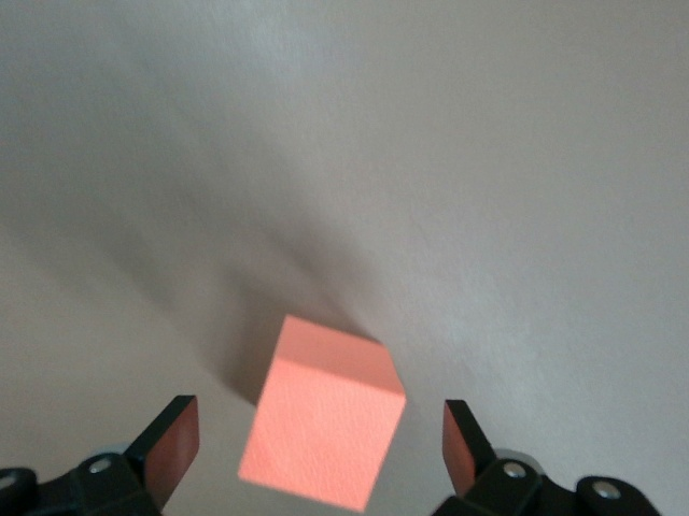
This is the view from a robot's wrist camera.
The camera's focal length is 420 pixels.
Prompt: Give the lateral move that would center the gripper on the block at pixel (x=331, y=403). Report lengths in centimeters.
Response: Approximately 0.3 cm right.

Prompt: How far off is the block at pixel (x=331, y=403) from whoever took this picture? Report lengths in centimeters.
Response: The camera is 17.5 cm from the block at pixel (x=331, y=403).

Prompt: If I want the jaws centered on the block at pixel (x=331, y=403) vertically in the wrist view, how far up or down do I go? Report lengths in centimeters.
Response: Approximately 0.2 cm up.

